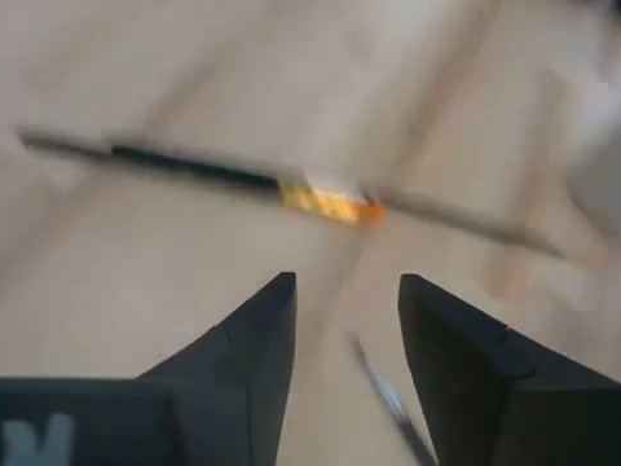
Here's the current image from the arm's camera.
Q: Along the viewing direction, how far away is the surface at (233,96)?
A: approximately 0.239 m
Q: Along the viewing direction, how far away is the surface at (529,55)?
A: approximately 0.316 m
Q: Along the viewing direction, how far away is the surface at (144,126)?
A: approximately 0.219 m
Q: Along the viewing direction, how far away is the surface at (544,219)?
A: approximately 0.260 m
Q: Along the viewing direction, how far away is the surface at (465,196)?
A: approximately 0.252 m
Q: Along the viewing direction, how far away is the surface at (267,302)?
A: approximately 0.086 m
